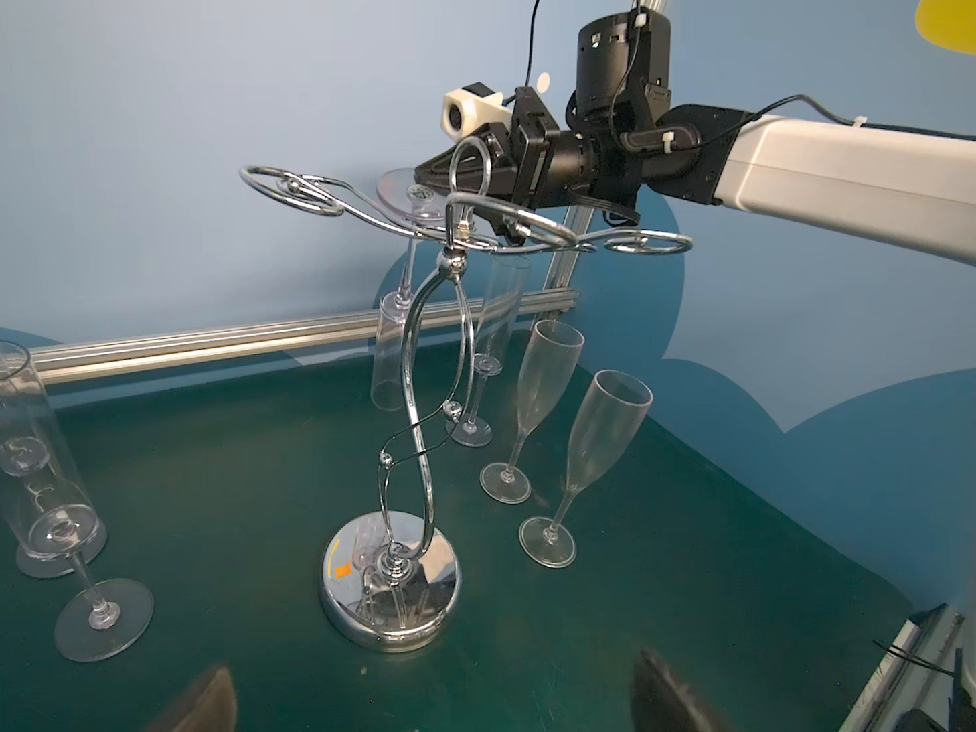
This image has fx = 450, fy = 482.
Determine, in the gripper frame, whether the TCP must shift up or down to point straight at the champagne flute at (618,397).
down

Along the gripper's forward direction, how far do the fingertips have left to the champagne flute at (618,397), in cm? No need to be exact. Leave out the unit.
32

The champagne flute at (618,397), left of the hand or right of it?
right

